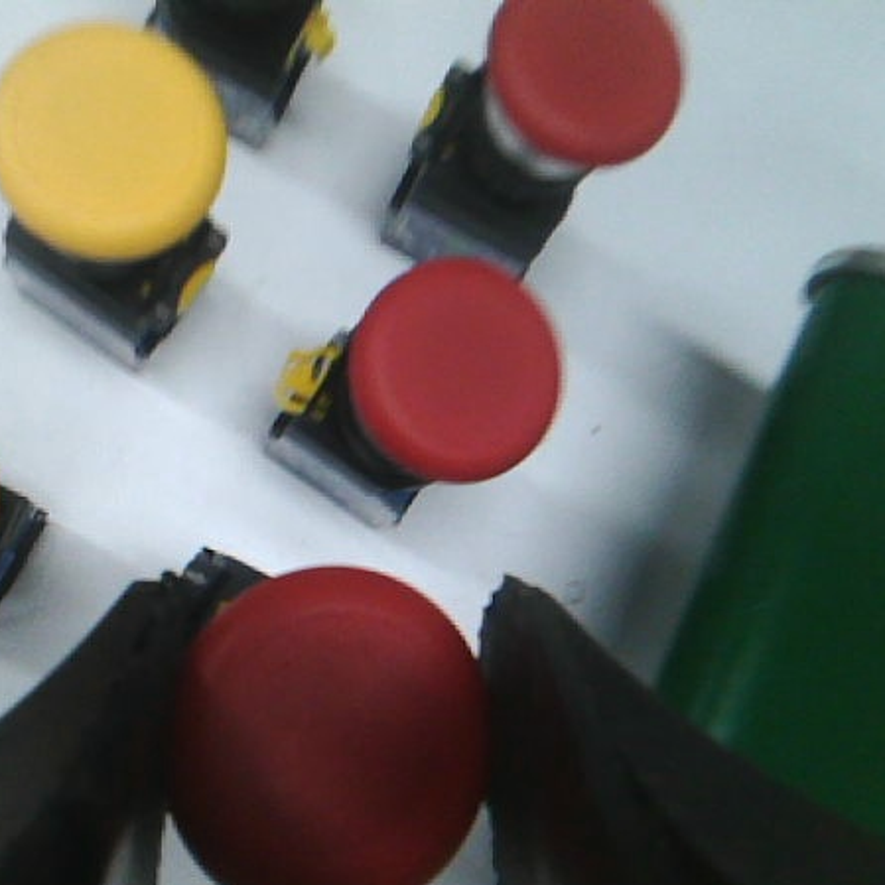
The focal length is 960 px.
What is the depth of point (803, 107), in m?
0.282
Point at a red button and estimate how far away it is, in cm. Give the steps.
Location: (326, 769)
Edge pixels: (172, 745), (485, 745)
Apparent size = 485 - 172 = 313 px
True size ≈ 3.6 cm
Depth = focal length × true size / apparent size = 960 × 3.6 / 313 = 11.0 cm
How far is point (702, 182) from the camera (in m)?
0.271
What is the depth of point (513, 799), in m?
0.109
